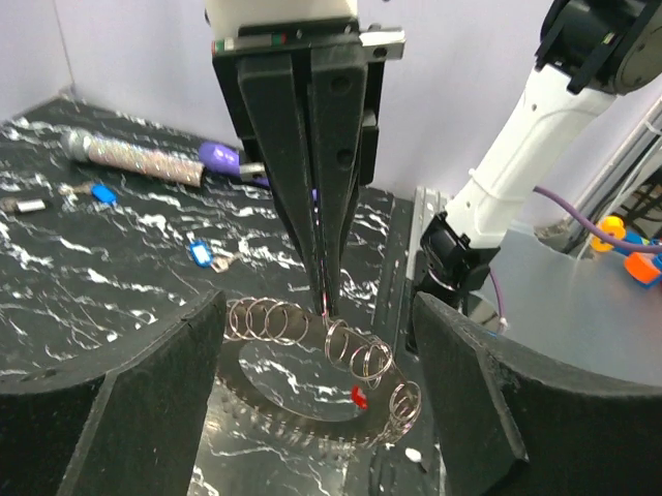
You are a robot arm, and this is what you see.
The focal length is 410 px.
- pixel (514, 450)/pixel (243, 43) closer to camera: Pixel (514, 450).
- pixel (548, 67)/pixel (543, 237) closer to camera: Pixel (548, 67).
- pixel (58, 24)/pixel (144, 241) closer to camera: Pixel (144, 241).
- distance pixel (243, 43) to pixel (144, 241): 47.3 cm.
- estimated depth of pixel (145, 50): 73.8 cm.
- real distance pixel (548, 67) to pixel (543, 237): 47.5 cm.
- pixel (58, 24) to pixel (145, 50) dist: 18.2 cm.
